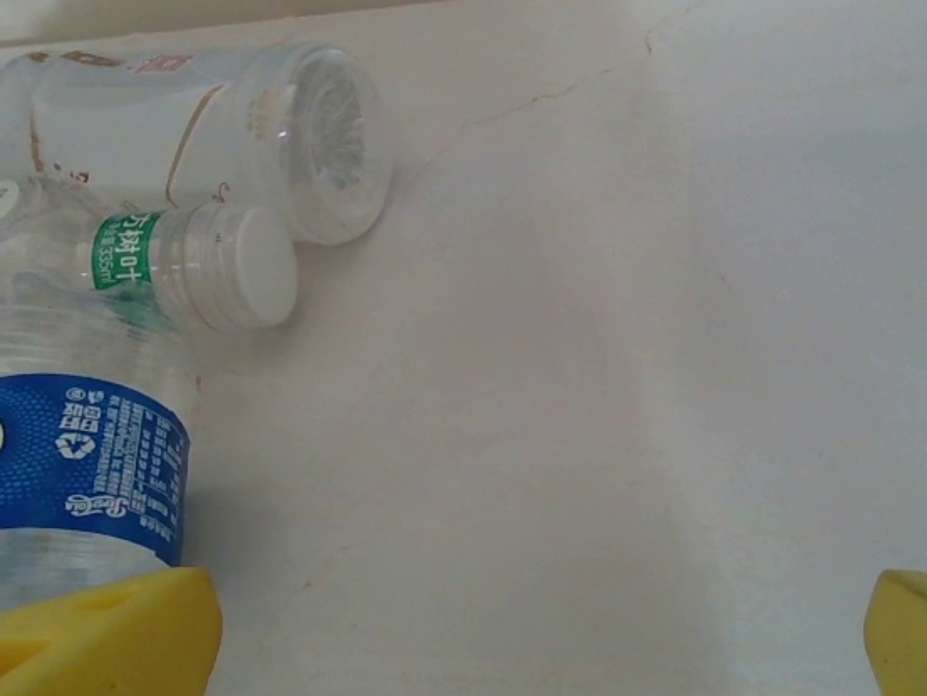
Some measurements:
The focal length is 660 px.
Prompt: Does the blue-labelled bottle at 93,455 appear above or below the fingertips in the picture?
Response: above

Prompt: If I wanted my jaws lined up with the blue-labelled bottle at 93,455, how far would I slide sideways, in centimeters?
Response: left by 9.9 centimeters

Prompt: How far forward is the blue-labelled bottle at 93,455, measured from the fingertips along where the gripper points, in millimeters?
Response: 51 millimeters

